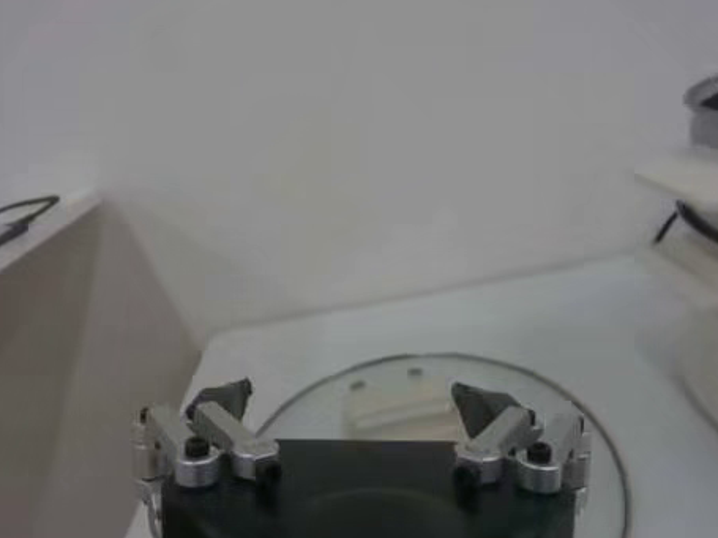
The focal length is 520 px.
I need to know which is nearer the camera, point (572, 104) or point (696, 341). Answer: point (696, 341)
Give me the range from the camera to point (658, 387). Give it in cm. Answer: 41.8 cm
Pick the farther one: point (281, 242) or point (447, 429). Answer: point (281, 242)
